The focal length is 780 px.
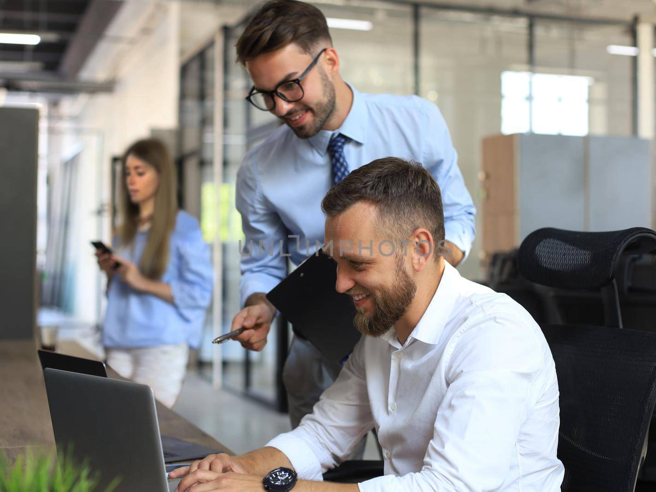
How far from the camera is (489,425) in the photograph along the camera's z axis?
1.21 meters

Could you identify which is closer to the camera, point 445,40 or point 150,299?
point 150,299

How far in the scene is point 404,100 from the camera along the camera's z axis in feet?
6.88

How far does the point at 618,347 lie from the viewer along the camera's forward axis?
1553 millimetres

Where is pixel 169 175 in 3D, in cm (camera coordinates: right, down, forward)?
(-67, -30, 334)

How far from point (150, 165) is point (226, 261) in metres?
4.15

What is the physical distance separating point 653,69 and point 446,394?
7.73 m

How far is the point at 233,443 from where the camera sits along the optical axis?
191 inches

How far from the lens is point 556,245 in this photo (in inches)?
65.4

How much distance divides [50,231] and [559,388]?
13915 millimetres

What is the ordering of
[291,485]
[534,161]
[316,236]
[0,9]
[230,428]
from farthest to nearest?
[0,9]
[534,161]
[230,428]
[316,236]
[291,485]

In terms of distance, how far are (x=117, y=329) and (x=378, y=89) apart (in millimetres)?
4190

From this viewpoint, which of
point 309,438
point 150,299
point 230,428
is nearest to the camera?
point 309,438

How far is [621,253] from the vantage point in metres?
1.51

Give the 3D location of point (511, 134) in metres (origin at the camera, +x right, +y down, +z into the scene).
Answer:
(1.57, -0.95, 6.69)

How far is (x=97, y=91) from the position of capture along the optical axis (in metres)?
12.3

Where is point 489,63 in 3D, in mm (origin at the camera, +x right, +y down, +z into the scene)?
(1516, -1715, 7312)

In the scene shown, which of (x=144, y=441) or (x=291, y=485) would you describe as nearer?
(x=144, y=441)

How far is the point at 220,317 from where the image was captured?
7.47 meters

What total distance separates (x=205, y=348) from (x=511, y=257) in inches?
190

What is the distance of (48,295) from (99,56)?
493 centimetres

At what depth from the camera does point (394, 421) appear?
1473mm

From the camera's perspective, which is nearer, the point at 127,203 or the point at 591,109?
the point at 127,203
